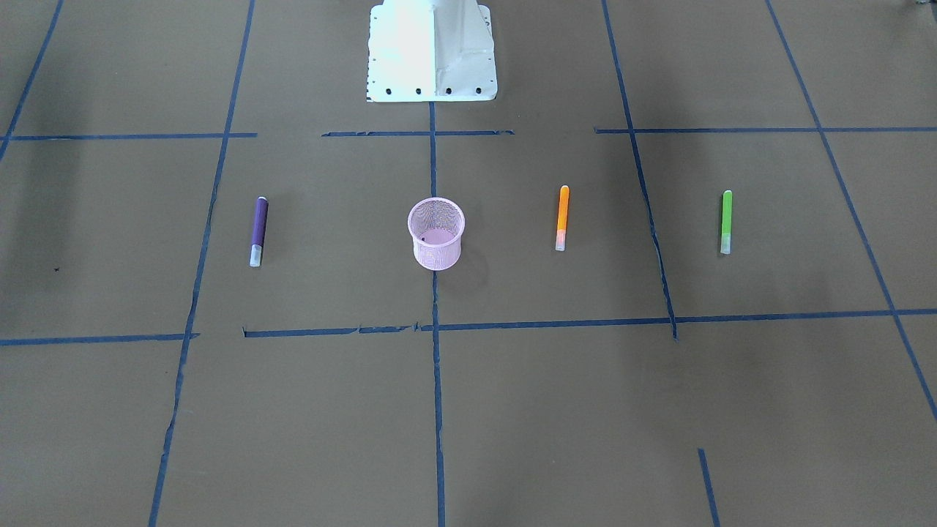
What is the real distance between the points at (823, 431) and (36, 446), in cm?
118.5
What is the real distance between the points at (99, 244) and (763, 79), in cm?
134.5
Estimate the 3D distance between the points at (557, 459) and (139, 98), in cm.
102.8
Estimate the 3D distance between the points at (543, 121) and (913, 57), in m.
0.87
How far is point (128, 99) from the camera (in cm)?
99.9
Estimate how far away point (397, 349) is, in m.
0.82
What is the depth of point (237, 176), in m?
0.93
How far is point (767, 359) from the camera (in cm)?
84.1
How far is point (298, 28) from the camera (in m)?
1.10
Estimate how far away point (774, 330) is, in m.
0.86
